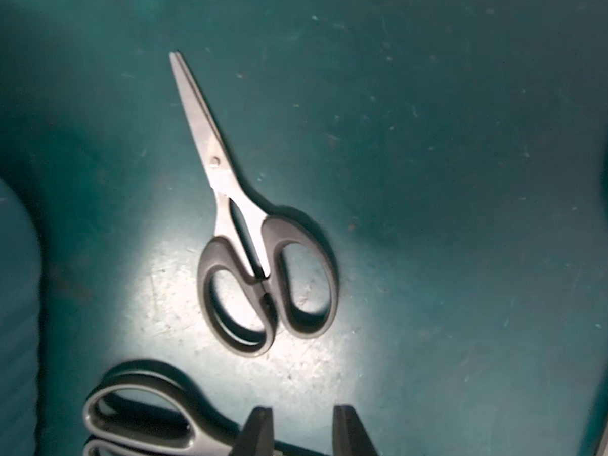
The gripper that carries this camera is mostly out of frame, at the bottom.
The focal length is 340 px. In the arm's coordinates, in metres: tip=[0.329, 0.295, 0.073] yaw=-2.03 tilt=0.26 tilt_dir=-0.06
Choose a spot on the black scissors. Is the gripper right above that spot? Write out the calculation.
Black scissors: at (271, 230)
Spot straight below the gripper: (286, 435)
Error right in the picture ≈ -0.012 m
Error up in the picture ≈ 0.043 m
Picture right, in the arm's axes = (cos(yaw), sin(yaw)) = (cos(-2.03), sin(-2.03)) = (-0.443, -0.896)
Picture up, in the arm's axes = (-sin(yaw), cos(yaw)) = (0.896, -0.443)
Move = error right × picture right + error up × picture up = -0.012 × (-0.443, -0.896) + 0.043 × (0.896, -0.443) = (0.044, -0.008) m
Target = tip + move = (0.329, 0.295) + (0.044, -0.008) = (0.373, 0.287) m
Length of the move = √(0.044² + (-0.008)²) = 0.045 m
Lined up (within 0.02 m)? 0.045 ≥ 0.02, so no
